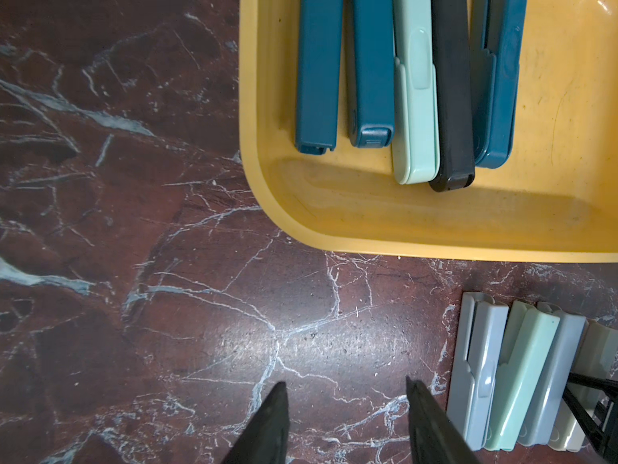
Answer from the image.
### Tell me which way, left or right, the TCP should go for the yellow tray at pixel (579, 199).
I'm going with right.

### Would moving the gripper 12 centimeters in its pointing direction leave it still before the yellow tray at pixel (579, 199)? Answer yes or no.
yes

